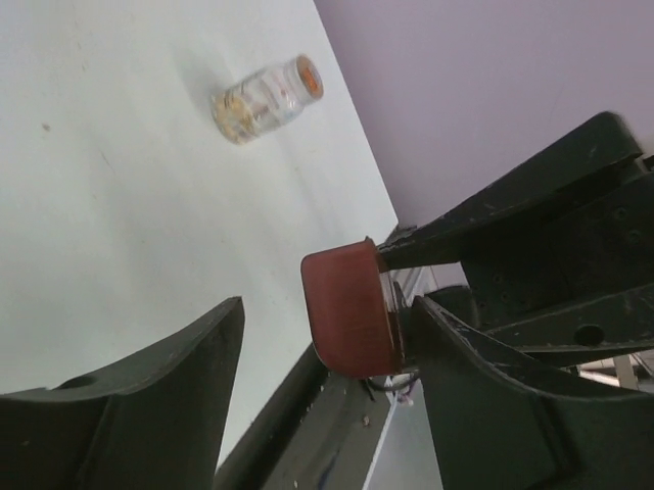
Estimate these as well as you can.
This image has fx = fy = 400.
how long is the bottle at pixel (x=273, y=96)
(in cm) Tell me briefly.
Looks like 10.3 centimeters.
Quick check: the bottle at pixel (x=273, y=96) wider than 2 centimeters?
Yes
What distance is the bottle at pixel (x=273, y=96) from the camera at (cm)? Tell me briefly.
Somewhere near 34.1 centimeters.
